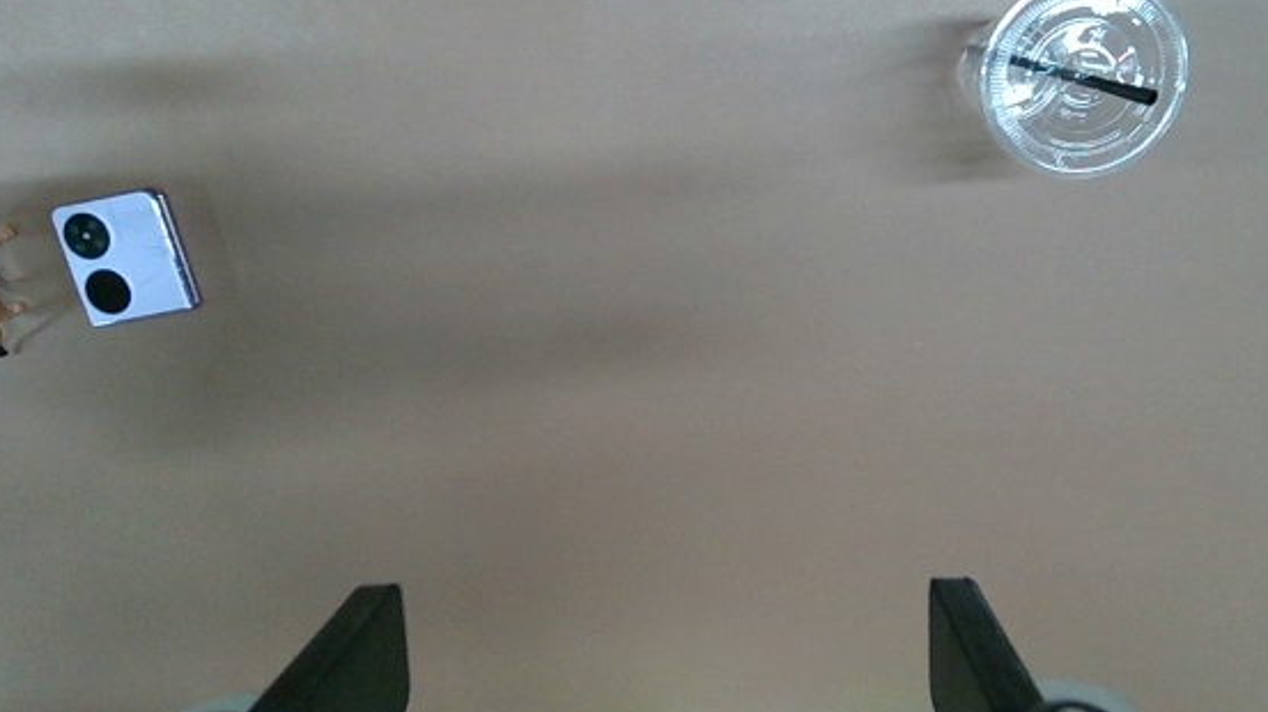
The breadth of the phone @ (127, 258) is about 8 cm.
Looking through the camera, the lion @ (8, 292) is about 63 cm away.
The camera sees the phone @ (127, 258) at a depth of 60 cm.
